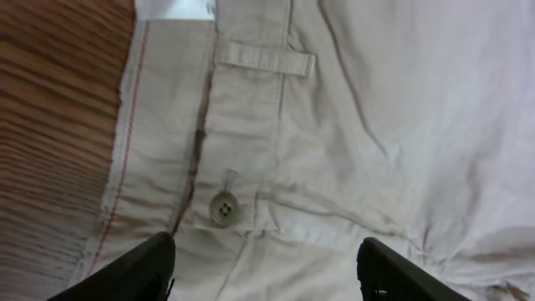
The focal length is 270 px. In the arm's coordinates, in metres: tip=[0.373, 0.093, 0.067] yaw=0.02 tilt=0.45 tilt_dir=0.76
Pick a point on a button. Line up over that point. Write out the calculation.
Button: at (222, 207)
Going straight down, the gripper lands at: (225, 187)
Offset right in the picture: about -0.002 m
Offset up in the picture: about -0.012 m
Picture right, in the arm's axes = (cos(yaw), sin(yaw)) = (cos(0.02), sin(0.02)) = (1.000, 0.020)
Picture up, in the arm's axes = (-sin(yaw), cos(yaw)) = (-0.020, 1.000)
Move = offset right * picture right + offset up * picture up = -0.002 * (1.000, 0.020) + (-0.012) * (-0.020, 1.000) = (-0.002, -0.012) m
New position = tip + move = (0.373, 0.093) + (-0.002, -0.012) = (0.371, 0.081) m
Length of the move = sqrt((-0.002)^2 + (-0.012)^2) = 0.012 m
Lined up to begin with (within 0.02 m)? 0.012 < 0.02, so yes
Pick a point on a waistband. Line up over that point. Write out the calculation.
Waistband: at (167, 125)
Going straight down, the gripper lands at: (225, 187)
Offset right in the picture: about -0.031 m
Offset up in the picture: about 0.038 m
Picture right, in the arm's axes = (cos(yaw), sin(yaw)) = (cos(0.02), sin(0.02)) = (1.000, 0.020)
Picture up, in the arm's axes = (-sin(yaw), cos(yaw)) = (-0.020, 1.000)
Move = offset right * picture right + offset up * picture up = -0.031 * (1.000, 0.020) + 0.038 * (-0.020, 1.000) = (-0.032, 0.037) m
New position = tip + move = (0.373, 0.093) + (-0.032, 0.037) = (0.341, 0.130) m
Length of the move = sqrt((-0.032)^2 + 0.037^2) = 0.049 m
Lined up to begin with (within 0.02 m)? 0.049 >= 0.02, so no
